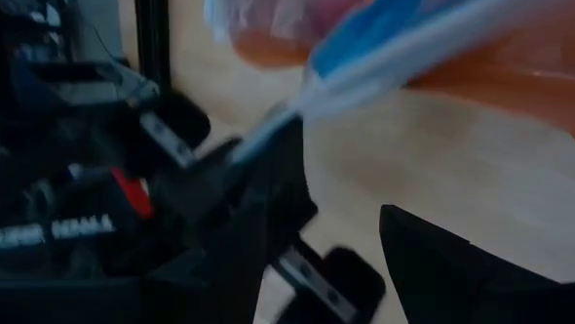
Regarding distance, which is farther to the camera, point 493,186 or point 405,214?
point 493,186

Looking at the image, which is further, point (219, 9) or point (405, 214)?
point (219, 9)

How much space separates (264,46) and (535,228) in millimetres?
245

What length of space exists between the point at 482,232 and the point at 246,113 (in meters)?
0.310

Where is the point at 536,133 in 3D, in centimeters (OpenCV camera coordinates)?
(17.7, -2.0, 21.6)

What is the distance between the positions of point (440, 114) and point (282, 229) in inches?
7.08

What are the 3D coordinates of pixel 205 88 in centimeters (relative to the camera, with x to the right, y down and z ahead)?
(-12.7, -11.4, 49.0)

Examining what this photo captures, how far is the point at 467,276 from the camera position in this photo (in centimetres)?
5.9

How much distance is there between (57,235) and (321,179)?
0.836ft

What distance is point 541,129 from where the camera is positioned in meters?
0.213

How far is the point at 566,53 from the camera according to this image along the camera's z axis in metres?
0.194

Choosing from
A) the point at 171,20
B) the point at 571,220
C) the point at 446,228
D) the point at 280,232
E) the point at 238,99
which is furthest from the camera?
the point at 171,20

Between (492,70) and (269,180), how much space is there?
0.637 ft

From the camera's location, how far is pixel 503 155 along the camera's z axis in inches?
9.19

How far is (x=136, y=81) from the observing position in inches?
22.56

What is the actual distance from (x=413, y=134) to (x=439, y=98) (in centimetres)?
3.8

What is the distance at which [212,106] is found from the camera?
486 mm

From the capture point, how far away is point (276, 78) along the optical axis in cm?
38.0

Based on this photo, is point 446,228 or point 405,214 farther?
point 446,228

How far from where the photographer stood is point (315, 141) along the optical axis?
36.1 centimetres

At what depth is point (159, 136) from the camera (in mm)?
192

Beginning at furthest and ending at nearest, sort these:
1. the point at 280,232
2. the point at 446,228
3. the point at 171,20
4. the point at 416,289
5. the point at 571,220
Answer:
the point at 171,20 > the point at 446,228 > the point at 571,220 > the point at 280,232 > the point at 416,289

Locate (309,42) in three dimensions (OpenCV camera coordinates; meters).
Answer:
(0.016, -0.089, 0.233)
